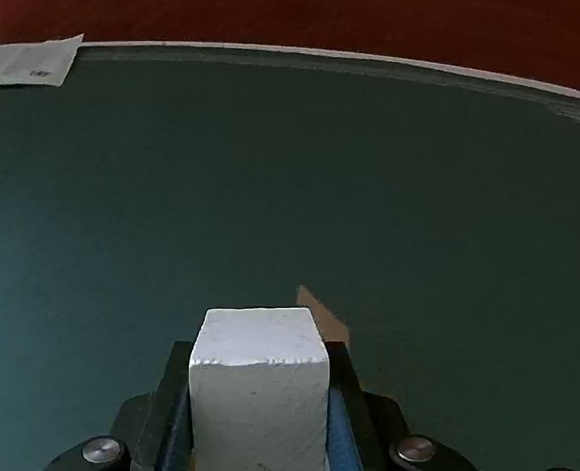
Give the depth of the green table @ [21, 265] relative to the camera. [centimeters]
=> around 24.1 cm
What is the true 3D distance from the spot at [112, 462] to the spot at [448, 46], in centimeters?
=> around 59.2 cm
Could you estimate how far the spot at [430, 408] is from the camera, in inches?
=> around 8.1 in
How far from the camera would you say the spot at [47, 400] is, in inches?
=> around 7.3 in
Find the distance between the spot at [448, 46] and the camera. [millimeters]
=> around 552 mm
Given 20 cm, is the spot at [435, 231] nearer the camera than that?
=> no
